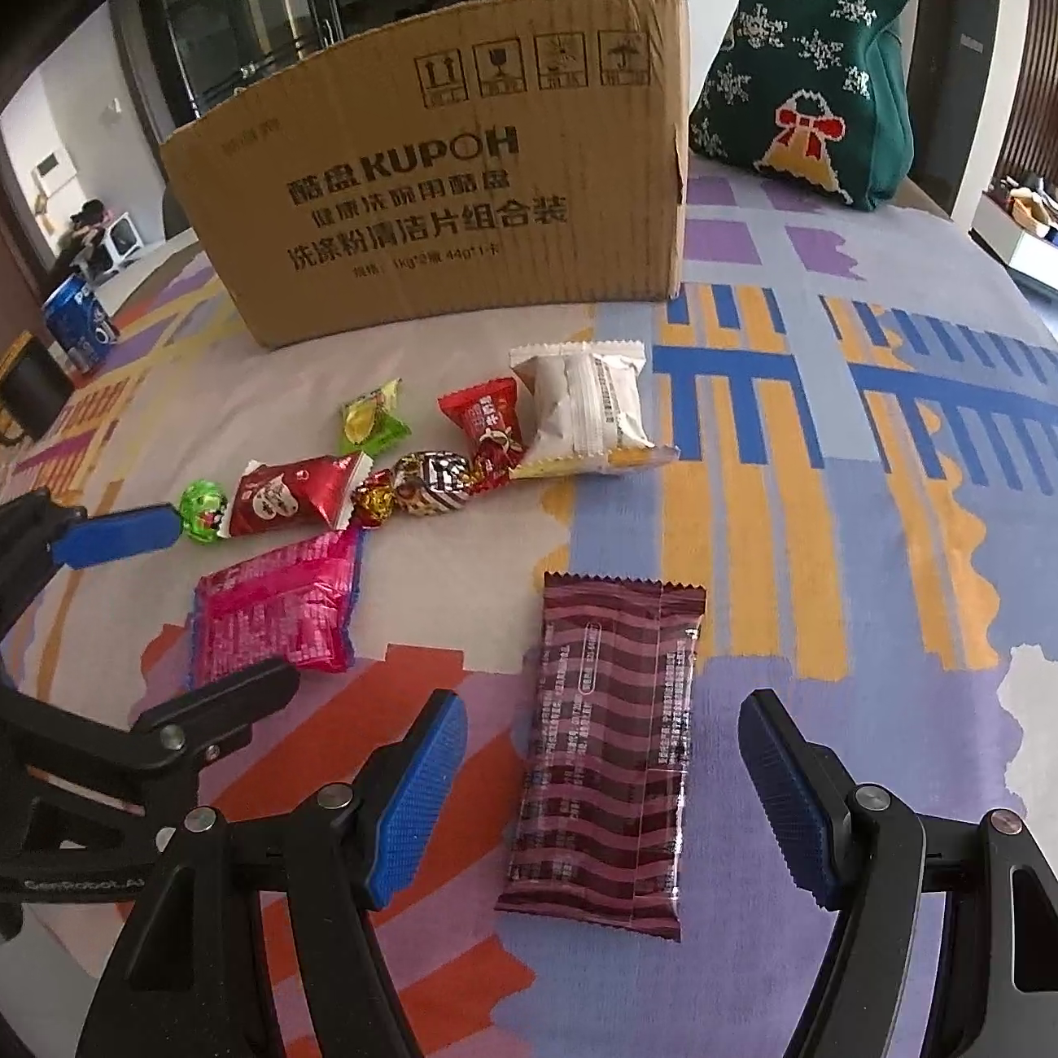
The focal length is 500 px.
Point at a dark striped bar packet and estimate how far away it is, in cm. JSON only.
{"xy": [613, 733], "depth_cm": 12.0}
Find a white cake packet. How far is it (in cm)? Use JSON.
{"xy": [588, 400], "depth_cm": 14.6}
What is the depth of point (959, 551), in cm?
14.6
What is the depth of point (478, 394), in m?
0.165
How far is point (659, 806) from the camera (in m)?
0.112
